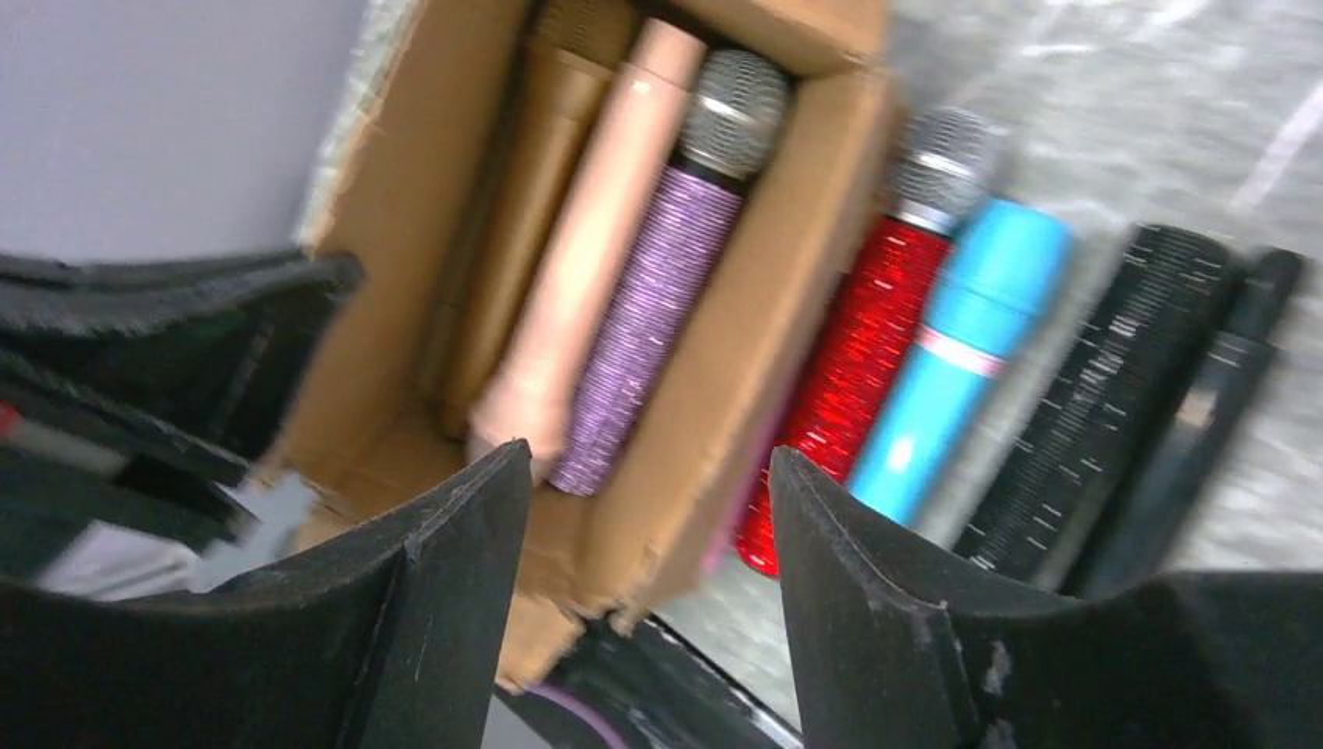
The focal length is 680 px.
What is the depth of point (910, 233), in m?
0.296
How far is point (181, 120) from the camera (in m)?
0.430
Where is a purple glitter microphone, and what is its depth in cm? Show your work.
Pixel: (737, 110)
Edges: (628, 260), (701, 289)
Span in the image = √((701 − 628)² + (289 − 260)²) = 79 px
Physical span ≈ 3.8 cm
Distance = focal length × physical span ÷ span in the image = 680 × 3.8 ÷ 79 = 32.7 cm
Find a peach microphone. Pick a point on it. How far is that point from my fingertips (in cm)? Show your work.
Where the fingertips would meet: at (647, 456), depth ≈ 14.9 cm
Peach microphone: at (521, 409), depth ≈ 32.8 cm
Forward = object depth − fingertip depth = 32.8 − 14.9 = 17.9 cm
Right of the fingertips ≈ -6.8 cm
Down from the fingertips ≈ 0.0 cm
Distance = √(forward² + right² + down²) = √(17.9² + (-6.8)² + 0.0²) = 19.1 cm
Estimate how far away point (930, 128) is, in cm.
29.0
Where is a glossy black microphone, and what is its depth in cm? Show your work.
Pixel: (1155, 500)
Edges: (1172, 418), (1223, 447)
Span in the image = √((1223 − 1172)² + (447 − 418)²) = 59 px
Physical span ≈ 2.3 cm
Distance = focal length × physical span ÷ span in the image = 680 × 2.3 ÷ 59 = 26.5 cm
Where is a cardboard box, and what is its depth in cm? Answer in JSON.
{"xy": [613, 545], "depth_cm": 30.3}
